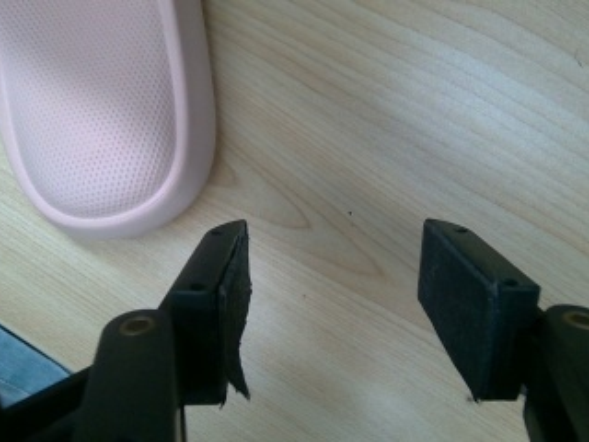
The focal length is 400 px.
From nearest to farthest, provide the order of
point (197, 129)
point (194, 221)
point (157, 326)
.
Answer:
point (157, 326) → point (197, 129) → point (194, 221)

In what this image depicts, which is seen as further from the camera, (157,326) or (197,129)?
(197,129)

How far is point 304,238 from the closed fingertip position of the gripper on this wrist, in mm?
73

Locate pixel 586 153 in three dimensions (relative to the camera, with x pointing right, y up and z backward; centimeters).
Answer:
(13.1, 3.0, -17.6)

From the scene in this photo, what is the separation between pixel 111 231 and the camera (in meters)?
0.17

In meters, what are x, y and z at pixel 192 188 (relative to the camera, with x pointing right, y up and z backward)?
(-0.043, 0.014, -0.170)

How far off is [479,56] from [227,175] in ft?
0.42

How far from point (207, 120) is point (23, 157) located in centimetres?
7.6

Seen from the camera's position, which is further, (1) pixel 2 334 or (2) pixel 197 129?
(1) pixel 2 334

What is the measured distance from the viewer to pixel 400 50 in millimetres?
181

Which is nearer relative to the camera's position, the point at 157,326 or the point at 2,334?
the point at 157,326

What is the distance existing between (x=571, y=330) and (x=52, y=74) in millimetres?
187

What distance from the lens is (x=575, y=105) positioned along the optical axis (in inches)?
6.93

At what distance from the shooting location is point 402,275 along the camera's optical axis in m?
0.18

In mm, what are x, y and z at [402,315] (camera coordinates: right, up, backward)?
(49, -43, -182)

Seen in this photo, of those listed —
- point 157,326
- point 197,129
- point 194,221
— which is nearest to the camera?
point 157,326

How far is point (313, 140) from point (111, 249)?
108 mm

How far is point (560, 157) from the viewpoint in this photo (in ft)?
0.58

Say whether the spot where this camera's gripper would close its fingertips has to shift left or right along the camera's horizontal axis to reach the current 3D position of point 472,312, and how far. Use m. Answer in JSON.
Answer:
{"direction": "right", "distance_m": 0.024}

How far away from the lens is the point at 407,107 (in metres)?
0.18

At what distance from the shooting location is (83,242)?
0.19 metres

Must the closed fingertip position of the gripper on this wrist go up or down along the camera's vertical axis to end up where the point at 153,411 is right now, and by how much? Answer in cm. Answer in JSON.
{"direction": "down", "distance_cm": 1.8}

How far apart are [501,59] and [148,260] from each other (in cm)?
18.7

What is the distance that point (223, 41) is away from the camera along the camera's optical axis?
0.612 ft

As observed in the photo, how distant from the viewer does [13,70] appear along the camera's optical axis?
16.3 centimetres

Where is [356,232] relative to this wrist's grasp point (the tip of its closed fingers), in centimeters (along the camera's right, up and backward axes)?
(1.7, 0.1, -7.1)
